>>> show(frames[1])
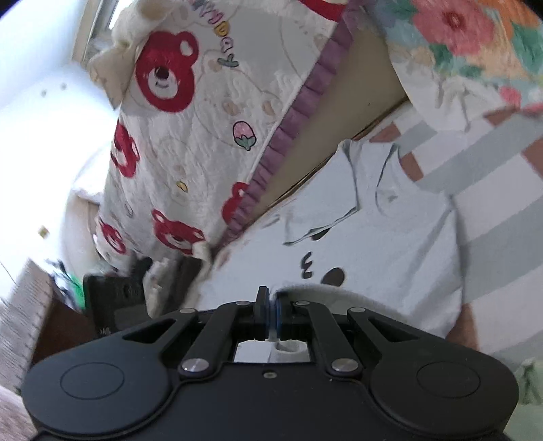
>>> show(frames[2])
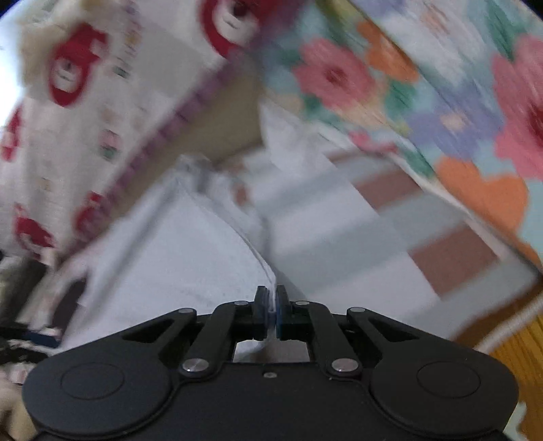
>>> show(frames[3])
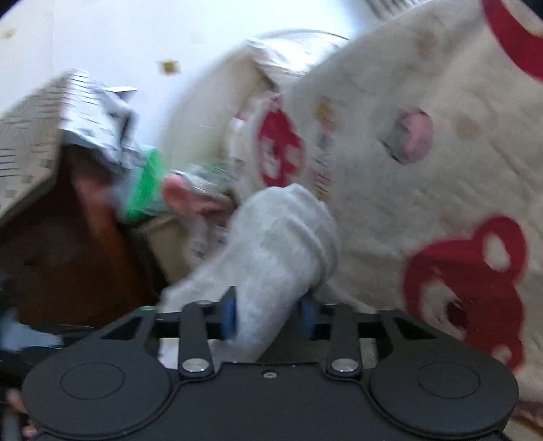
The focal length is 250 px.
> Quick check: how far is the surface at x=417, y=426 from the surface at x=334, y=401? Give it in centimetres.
1.9
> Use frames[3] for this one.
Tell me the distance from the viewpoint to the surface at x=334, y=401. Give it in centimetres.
4.4
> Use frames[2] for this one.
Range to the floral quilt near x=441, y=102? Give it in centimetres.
25.1
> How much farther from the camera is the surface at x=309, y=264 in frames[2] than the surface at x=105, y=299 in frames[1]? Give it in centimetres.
6.9
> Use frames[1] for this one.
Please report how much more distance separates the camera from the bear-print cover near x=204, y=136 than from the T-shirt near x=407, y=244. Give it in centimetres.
34.7
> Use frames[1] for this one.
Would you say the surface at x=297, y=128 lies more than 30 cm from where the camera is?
yep
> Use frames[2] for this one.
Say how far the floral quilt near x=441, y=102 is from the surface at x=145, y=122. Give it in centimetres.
56.9
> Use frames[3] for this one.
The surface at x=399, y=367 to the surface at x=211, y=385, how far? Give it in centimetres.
4.5
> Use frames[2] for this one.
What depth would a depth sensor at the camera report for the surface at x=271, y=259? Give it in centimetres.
25.8
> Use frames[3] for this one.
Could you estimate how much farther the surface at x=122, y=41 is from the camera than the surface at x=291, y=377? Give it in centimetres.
80.2
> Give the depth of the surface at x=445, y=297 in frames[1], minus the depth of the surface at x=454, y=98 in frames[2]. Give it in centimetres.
-3.8
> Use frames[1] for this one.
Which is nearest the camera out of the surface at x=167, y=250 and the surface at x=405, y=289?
surface at x=405, y=289
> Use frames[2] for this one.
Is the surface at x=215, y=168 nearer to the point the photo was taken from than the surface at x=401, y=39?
nope
